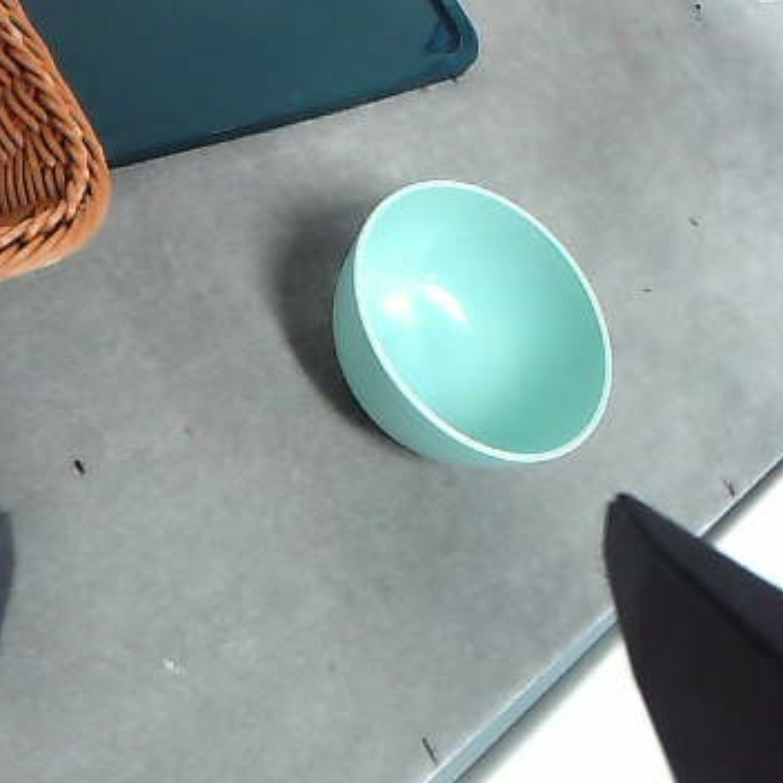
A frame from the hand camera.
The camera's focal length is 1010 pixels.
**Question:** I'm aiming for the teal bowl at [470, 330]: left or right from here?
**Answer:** right

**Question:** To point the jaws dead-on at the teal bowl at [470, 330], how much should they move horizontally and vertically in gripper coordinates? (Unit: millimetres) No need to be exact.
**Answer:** 70 right, 106 down

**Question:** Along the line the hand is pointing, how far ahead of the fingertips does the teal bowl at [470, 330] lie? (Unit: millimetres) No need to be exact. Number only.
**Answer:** 312

